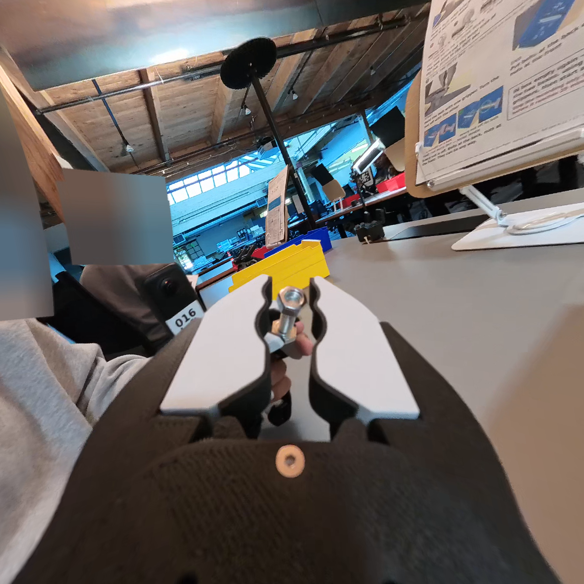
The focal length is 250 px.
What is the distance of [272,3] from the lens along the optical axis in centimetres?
221.6

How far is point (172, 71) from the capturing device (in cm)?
334.8

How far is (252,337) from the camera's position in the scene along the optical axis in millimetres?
87

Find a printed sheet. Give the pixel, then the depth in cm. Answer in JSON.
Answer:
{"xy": [505, 95], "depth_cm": 34.1}

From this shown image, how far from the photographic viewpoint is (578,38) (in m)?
0.277

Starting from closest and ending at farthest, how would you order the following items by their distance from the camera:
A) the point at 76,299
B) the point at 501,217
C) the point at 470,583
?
the point at 470,583
the point at 501,217
the point at 76,299

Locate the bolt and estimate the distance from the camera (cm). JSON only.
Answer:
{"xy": [286, 319], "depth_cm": 15.6}

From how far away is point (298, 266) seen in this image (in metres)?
0.658

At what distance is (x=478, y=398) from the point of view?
0.662ft

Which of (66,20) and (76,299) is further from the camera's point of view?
(66,20)

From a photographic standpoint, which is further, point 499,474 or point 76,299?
point 76,299

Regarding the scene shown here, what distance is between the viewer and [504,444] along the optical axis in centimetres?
16.7

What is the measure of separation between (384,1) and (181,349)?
4.179 meters

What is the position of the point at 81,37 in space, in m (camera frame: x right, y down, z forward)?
(-1.521, -1.833, 1.767)

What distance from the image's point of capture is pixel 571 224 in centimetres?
37.9

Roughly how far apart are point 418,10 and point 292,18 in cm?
366.9

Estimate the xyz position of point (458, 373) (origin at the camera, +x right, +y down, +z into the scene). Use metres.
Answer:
(0.158, 0.077, 0.233)

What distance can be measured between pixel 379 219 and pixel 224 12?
263.9 cm

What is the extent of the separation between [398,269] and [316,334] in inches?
19.08
